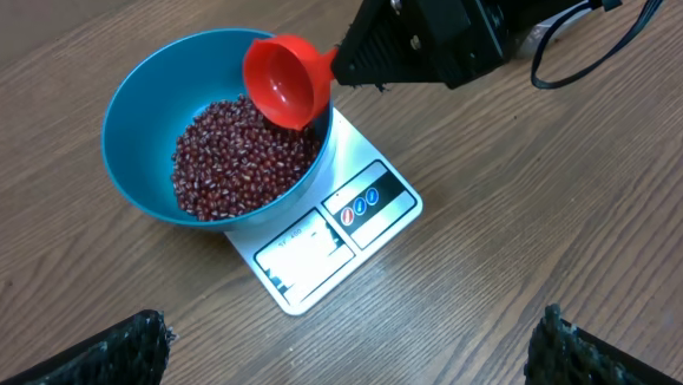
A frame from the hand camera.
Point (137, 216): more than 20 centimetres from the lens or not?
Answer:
yes
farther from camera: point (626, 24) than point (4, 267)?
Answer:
yes
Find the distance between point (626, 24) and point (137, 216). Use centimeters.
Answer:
57.2 centimetres
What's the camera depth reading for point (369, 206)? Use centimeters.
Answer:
33.8 centimetres
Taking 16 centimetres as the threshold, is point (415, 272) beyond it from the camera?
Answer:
yes
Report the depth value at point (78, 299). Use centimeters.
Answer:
33.6 centimetres
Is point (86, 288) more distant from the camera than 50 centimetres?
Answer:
no
